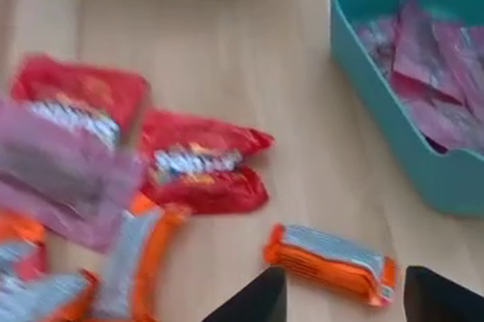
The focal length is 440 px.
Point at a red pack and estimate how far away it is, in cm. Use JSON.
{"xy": [196, 148], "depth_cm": 26.7}
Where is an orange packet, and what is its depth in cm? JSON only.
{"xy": [319, 256], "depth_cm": 23.5}
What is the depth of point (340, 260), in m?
0.234
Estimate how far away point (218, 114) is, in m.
0.297
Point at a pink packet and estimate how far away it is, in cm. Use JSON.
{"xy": [81, 211], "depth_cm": 24.8}
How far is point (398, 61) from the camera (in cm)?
29.1
